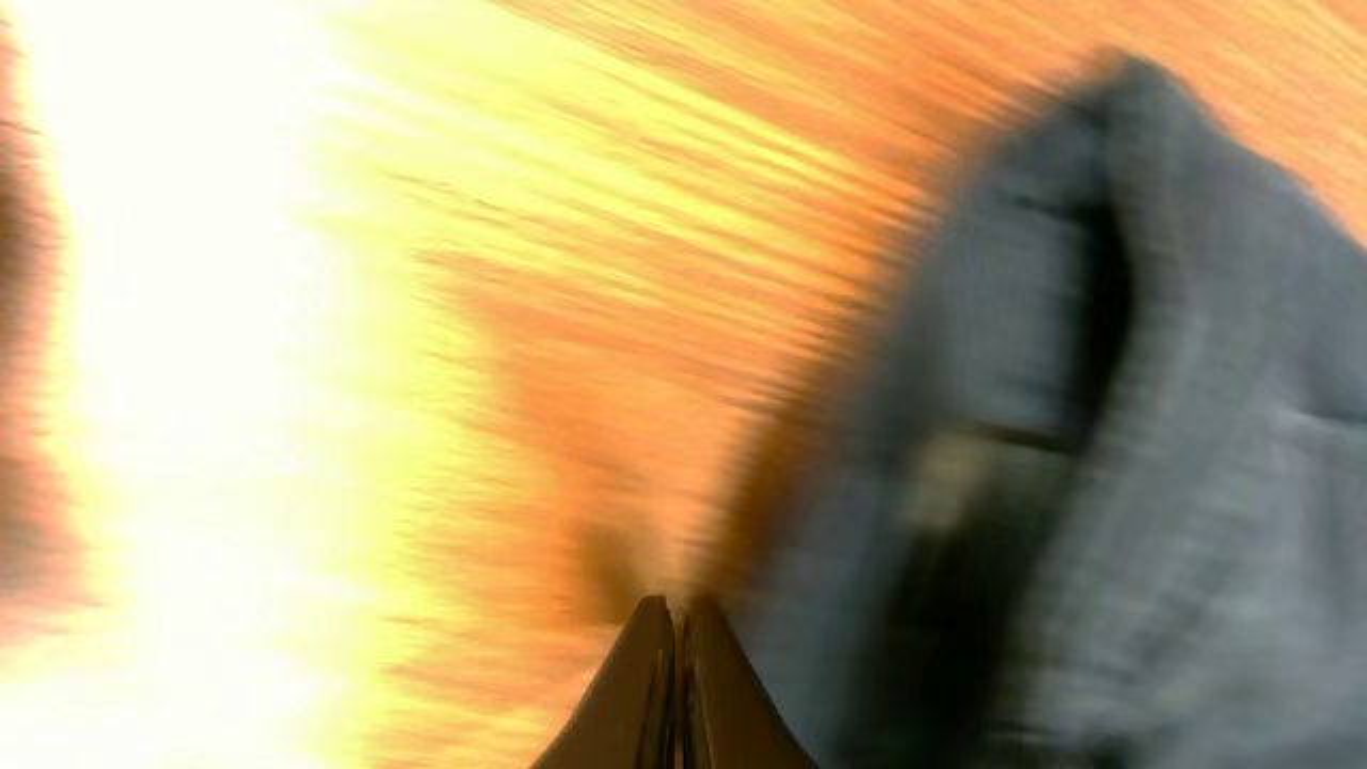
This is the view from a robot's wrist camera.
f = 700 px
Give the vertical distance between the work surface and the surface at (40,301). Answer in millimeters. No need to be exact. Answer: 0
